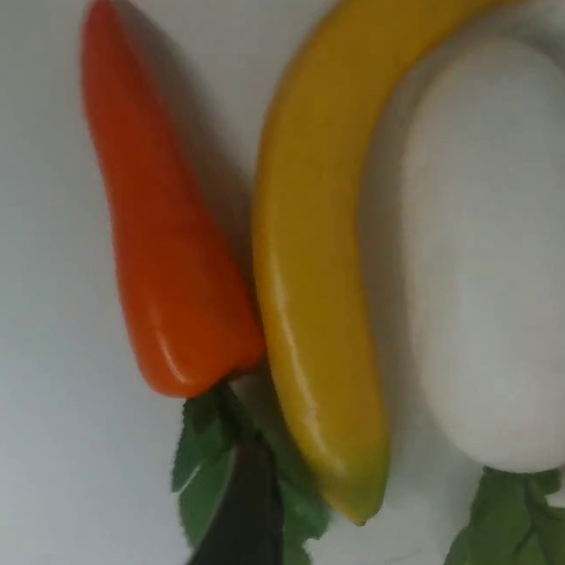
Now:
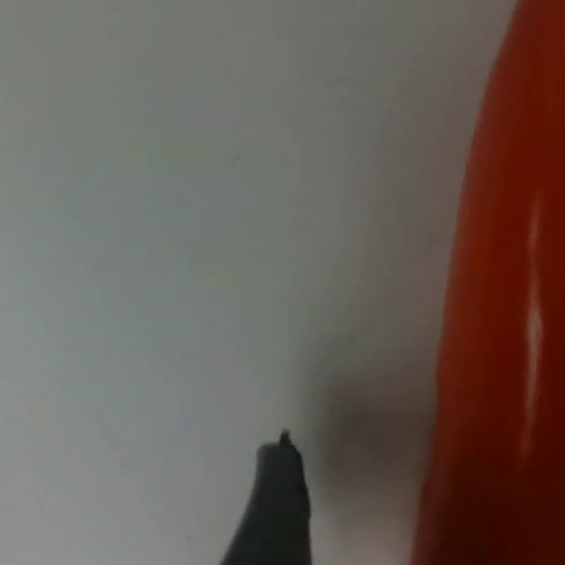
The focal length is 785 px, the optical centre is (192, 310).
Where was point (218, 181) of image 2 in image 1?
out of view
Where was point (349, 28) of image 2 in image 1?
[18, 62]
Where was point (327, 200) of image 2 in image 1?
[37, 129]
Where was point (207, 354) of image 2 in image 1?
[16, 214]
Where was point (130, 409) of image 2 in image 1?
out of view
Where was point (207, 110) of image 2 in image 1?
out of view
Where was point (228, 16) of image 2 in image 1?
out of view
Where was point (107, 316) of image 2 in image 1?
out of view
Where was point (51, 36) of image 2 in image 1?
out of view
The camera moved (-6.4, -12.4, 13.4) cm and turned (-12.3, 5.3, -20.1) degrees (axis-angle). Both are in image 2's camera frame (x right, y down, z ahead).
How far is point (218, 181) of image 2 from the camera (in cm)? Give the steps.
Same point in image 1: out of view, so can't triangulate
Depth ≈ 12.3 cm
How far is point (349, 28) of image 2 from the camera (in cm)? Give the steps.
Same point in image 1: (18, 62)
Lens distortion: small
With the camera's turn undone = (18, 62) rotated by (12.3, -5.3, 20.1) degrees = (59, -211)
Disparity in x = 59 − 349 = -290 px
Pixels from centre = 59 − 192 = -133 px
Depth = (focal length × move right − pixels from centre × move ahead) ÷ disparity = (785 × (-6.4) − (-133) × 13.4) ÷ (-290) = (-5024 − (-1782.2)) ÷ (-290) = -3241.8 ÷ (-290) = 11.2 cm
